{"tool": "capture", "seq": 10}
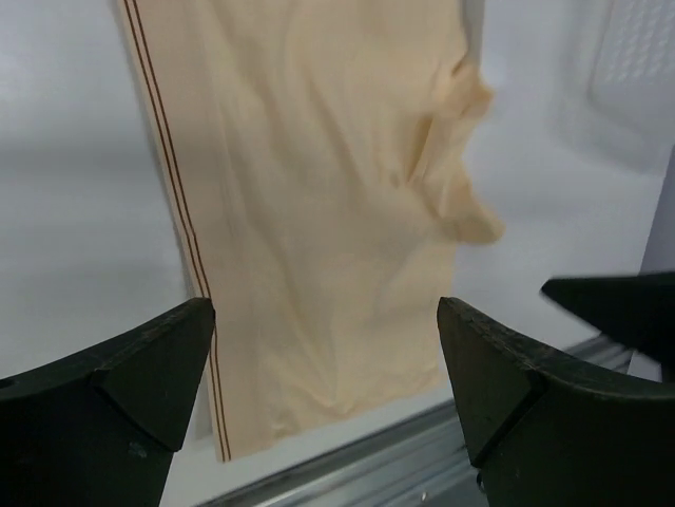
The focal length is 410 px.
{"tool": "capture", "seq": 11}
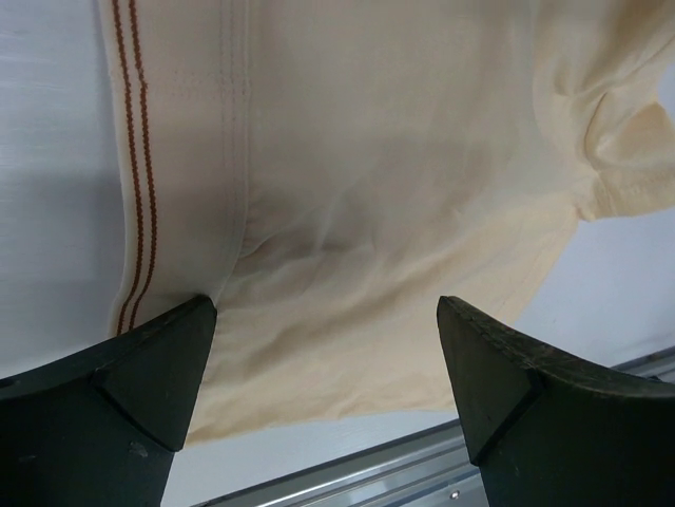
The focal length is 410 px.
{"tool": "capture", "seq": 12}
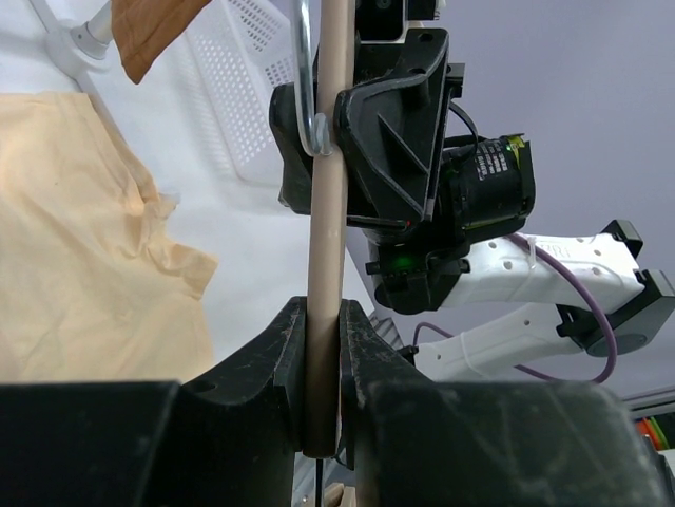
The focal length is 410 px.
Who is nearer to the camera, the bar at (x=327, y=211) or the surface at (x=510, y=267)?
bar at (x=327, y=211)
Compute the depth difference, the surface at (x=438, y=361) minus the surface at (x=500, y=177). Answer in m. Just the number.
0.272
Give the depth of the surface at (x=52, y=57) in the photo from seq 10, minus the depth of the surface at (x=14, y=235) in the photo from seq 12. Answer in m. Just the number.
-0.141
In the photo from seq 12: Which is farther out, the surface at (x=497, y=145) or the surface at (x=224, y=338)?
surface at (x=224, y=338)
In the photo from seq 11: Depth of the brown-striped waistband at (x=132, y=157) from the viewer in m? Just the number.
0.115
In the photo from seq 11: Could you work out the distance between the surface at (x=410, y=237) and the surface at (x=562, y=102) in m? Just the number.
0.084
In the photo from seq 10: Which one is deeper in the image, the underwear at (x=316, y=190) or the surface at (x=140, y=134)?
underwear at (x=316, y=190)
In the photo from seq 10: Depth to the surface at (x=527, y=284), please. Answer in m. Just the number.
0.455
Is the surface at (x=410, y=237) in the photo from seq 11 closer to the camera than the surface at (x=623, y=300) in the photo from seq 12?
yes
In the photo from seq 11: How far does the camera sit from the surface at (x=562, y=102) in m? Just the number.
0.172
